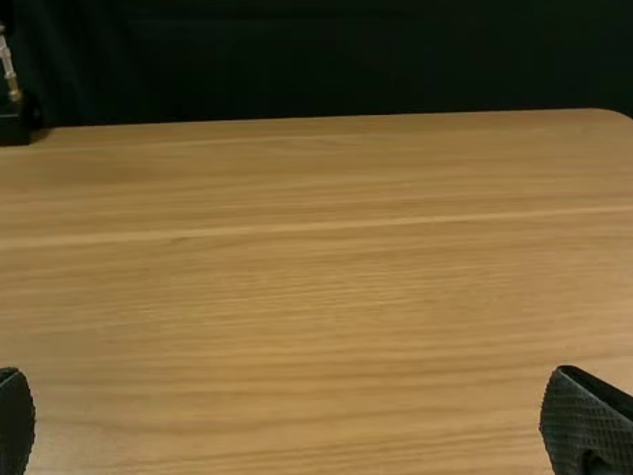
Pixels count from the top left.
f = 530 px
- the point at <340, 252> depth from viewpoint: 39.9 cm.
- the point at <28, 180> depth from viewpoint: 47.5 cm.
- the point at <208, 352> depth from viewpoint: 31.2 cm.
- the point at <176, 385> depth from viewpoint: 29.0 cm.
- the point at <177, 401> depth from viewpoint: 28.1 cm.
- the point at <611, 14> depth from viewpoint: 70.7 cm.
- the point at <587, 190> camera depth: 48.9 cm.
